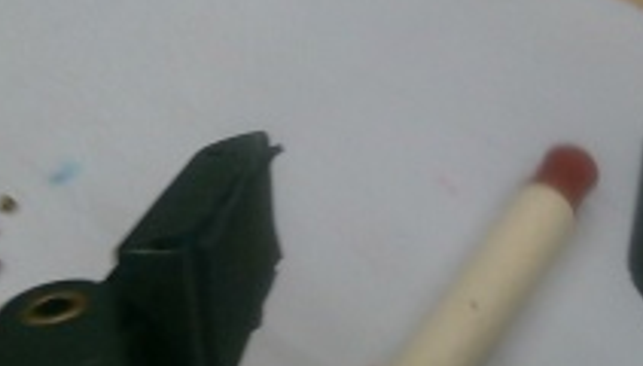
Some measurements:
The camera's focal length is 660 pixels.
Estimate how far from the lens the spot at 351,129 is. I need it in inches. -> 10.6 inches
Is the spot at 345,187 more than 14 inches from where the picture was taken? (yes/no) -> no
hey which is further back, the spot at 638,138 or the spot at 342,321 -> the spot at 638,138
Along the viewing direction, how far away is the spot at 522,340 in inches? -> 8.1 inches
